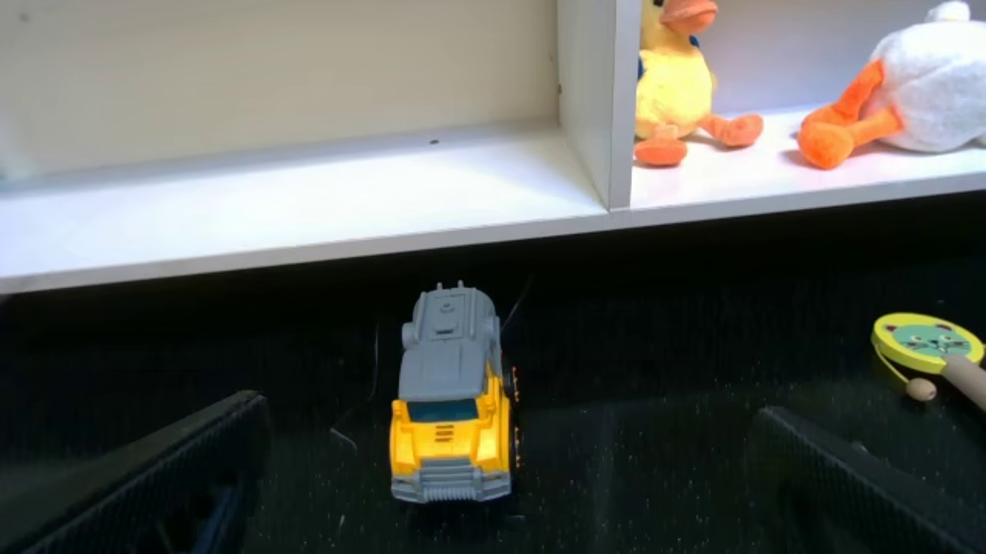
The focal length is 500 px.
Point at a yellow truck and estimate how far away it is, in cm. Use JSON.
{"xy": [453, 433], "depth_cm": 22.8}
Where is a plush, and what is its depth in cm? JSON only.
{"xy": [912, 102], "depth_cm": 29.4}
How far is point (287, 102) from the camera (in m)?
0.44
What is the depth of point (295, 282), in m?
0.44
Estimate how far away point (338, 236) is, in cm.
30.2
